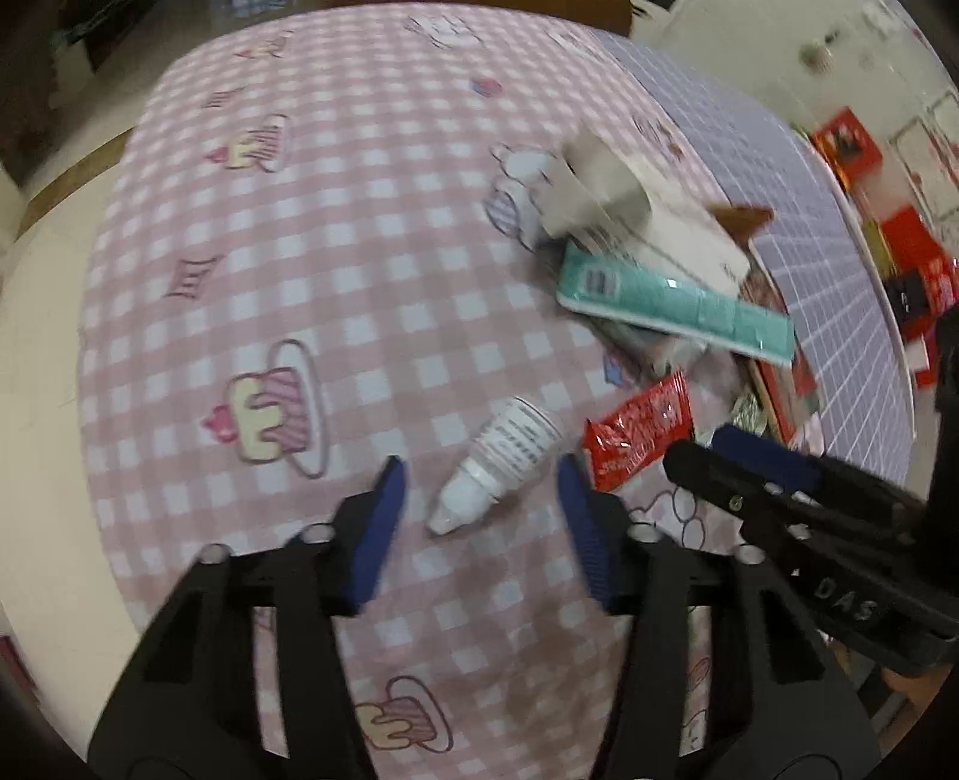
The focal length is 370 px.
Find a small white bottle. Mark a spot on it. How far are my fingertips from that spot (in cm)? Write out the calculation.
Where the fingertips would meet: pixel (483, 467), depth ≈ 13.1 cm
Small white bottle: pixel (503, 462), depth ≈ 13.3 cm
Ahead = object depth - fingertip depth = 13.3 - 13.1 = 0.2 cm
Right of the fingertips ≈ 0.8 cm
Down from the fingertips ≈ -0.1 cm
Straight-line distance = sqrt(ahead^2 + right^2 + down^2) = sqrt(0.2^2 + 0.8^2 + (-0.1)^2) = 0.8 cm
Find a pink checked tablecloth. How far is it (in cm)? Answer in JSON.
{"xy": [299, 239], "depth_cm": 14.5}
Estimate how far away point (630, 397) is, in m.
0.169
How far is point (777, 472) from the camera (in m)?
0.123
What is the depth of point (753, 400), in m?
0.183
